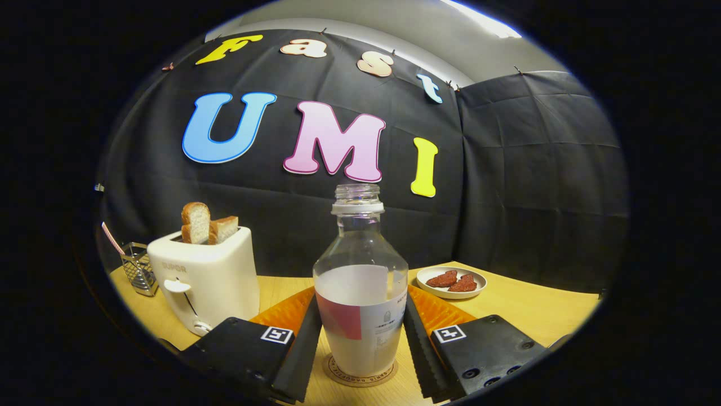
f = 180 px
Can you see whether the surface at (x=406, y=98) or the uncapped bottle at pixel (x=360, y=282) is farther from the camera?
The surface at (x=406, y=98).
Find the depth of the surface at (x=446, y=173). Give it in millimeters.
865 mm.
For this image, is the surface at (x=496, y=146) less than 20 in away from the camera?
No.
